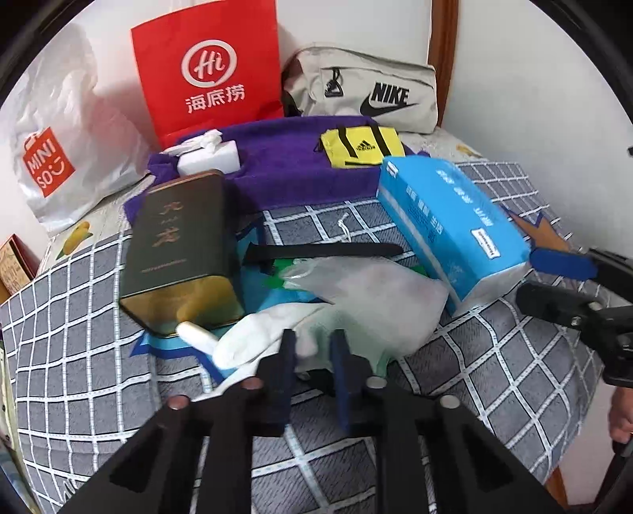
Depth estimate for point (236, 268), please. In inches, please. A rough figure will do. ~7 inches
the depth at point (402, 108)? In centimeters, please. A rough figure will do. ~37 centimeters
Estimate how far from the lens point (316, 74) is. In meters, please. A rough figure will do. ~0.33 meters
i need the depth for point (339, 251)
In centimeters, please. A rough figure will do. ~20 centimeters
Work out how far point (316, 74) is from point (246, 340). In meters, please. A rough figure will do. ~0.45 meters
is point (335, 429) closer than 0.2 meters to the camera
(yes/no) yes
